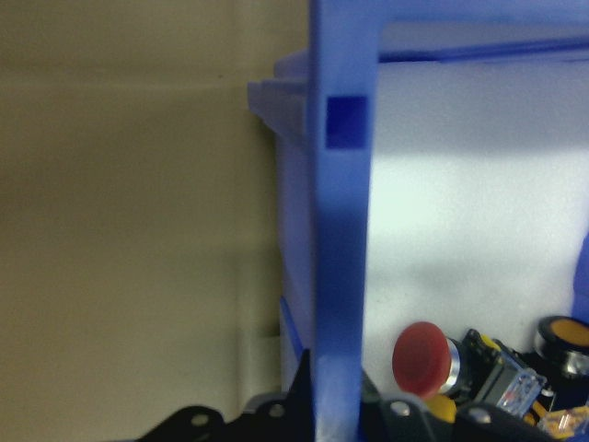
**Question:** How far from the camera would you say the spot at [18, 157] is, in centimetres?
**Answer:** Approximately 22.0 centimetres.

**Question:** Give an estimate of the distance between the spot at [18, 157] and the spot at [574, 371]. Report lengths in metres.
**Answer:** Approximately 0.319 metres.

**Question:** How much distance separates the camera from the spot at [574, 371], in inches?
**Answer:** Approximately 9.2 inches.

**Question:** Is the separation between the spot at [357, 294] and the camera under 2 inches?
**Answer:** Nope.

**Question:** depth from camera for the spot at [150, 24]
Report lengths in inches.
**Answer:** Approximately 8.4 inches.

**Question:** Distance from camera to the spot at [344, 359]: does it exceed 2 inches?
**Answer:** Yep.

